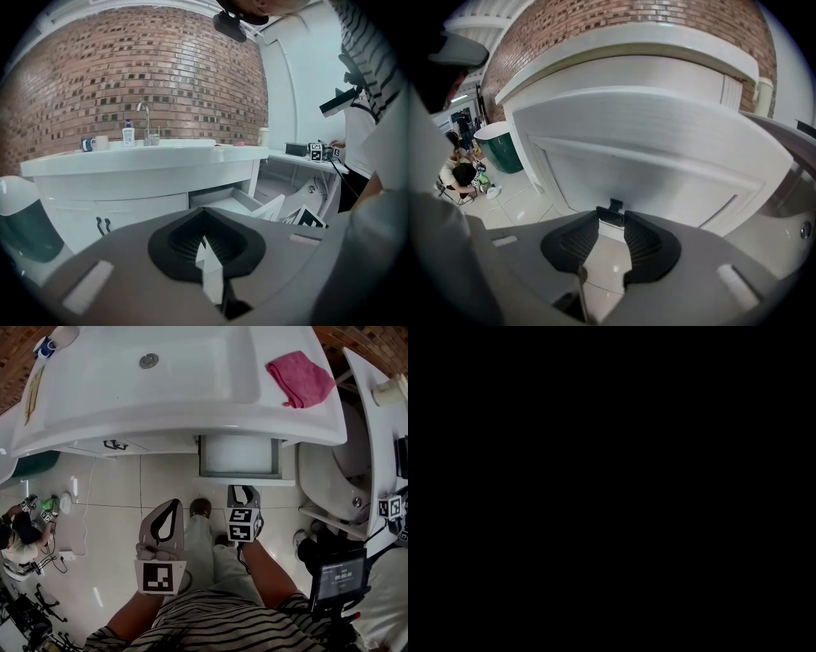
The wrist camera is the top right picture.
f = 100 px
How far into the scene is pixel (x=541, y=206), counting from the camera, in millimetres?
The camera is separated from pixel (x=541, y=206) by 566 millimetres.
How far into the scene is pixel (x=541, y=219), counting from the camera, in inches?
Pixel (x=541, y=219) has a depth from the camera of 19.4 inches.
